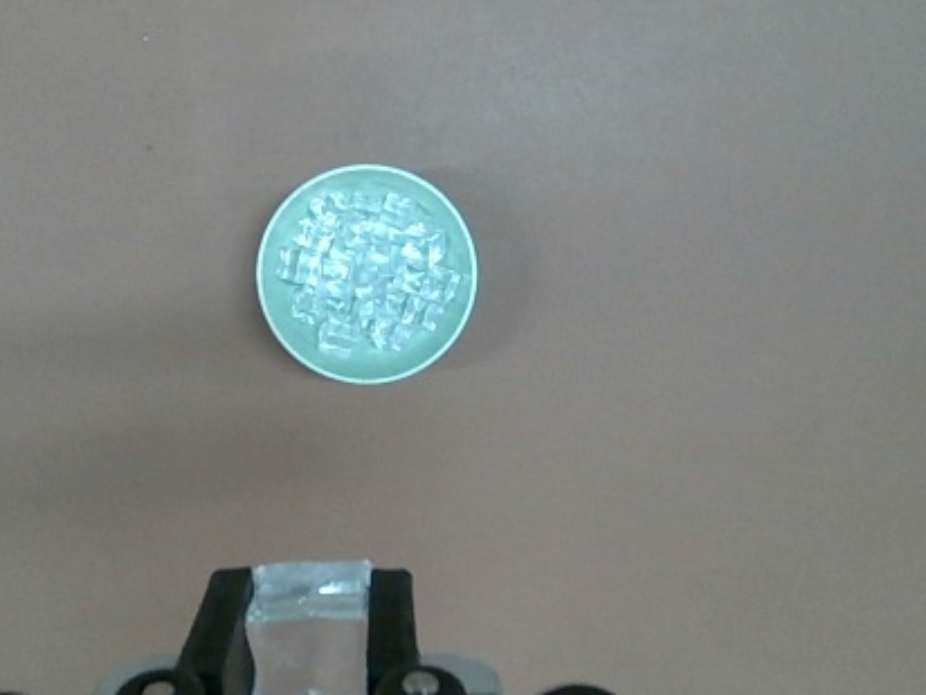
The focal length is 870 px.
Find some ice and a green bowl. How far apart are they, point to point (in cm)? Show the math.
Ice: at (309, 606), depth ≈ 14.9 cm
Green bowl: at (369, 365), depth ≈ 55.9 cm
Difference across the image ≈ 1.6 cm
Depth difference = 55.9 - 14.9 = 41.0 cm
Total distance = √(difference across the image² + depth difference²) = √(1.6² + 41.0²) = 41.0 cm
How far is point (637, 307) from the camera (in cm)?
58.1
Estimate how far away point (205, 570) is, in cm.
61.3
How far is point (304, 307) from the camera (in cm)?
55.8
